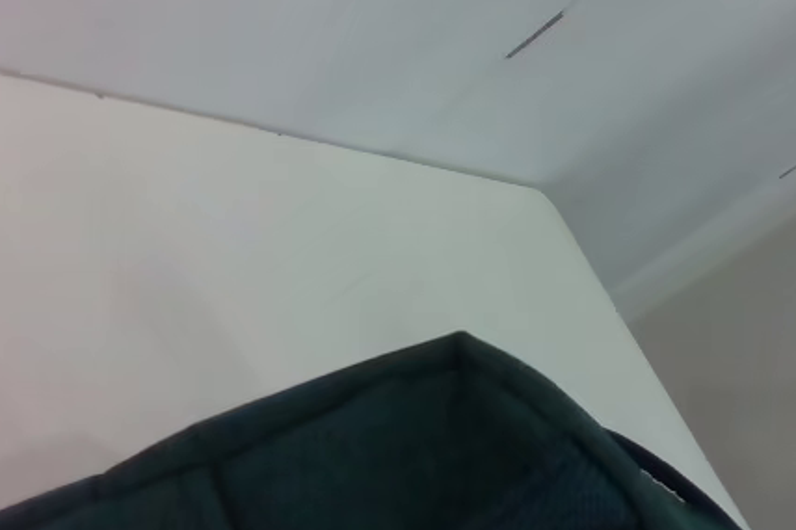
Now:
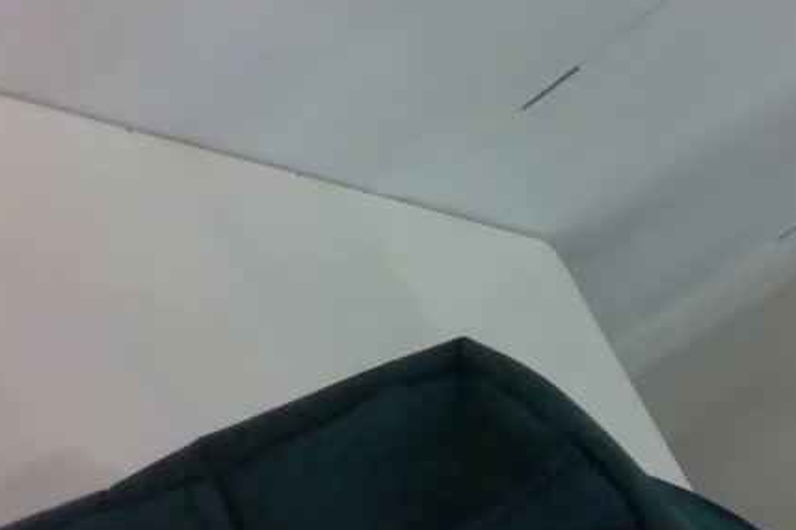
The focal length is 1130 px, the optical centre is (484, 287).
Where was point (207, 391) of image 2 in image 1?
[191, 361]
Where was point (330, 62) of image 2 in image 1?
[304, 17]
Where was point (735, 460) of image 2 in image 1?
[736, 400]
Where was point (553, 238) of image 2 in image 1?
[545, 186]
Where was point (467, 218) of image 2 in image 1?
[456, 170]
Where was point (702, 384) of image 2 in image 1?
[700, 325]
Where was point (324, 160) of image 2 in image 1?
[305, 118]
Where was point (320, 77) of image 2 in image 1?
[296, 33]
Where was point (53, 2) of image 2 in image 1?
out of view
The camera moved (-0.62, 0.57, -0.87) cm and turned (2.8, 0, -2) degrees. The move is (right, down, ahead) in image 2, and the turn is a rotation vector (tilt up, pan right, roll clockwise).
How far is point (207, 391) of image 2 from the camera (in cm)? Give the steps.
Same point in image 1: (191, 361)
Lens distortion: small
Corrected for the turn = (191, 361) rotated by (-2.8, 0, 2) degrees = (186, 406)
Shift in x = 186 - 207 = -21 px
Pixels from centre = 186 - 484 = -298 px
Depth = (focal length × move right - pixels from centre × move ahead) / shift = (1130 × (-0.62) - (-298) × (-0.87)) / (-21) = (-700.6 - 259.26) / (-21) = -959.86 / (-21) = 45.7 cm
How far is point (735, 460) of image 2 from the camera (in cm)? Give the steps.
Same point in image 1: (736, 400)
Lens distortion: small
Corrected for the turn = (736, 400) rotated by (-2.8, 0, 2) degrees = (732, 465)
Shift in y = 465 - 460 = 5 px, too small to triangulate
Estimated depth ≈ 144.1 cm
